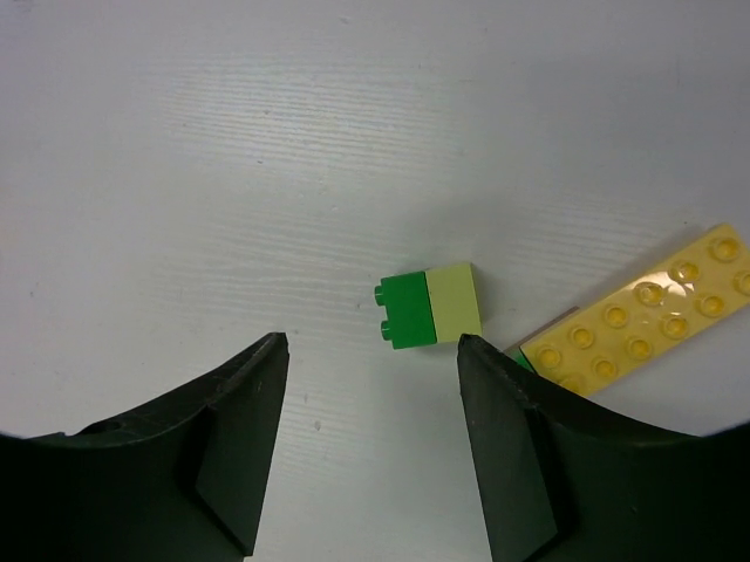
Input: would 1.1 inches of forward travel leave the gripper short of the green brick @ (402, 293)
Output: yes
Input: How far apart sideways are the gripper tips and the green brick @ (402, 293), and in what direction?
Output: My estimate is 13 millimeters to the right.
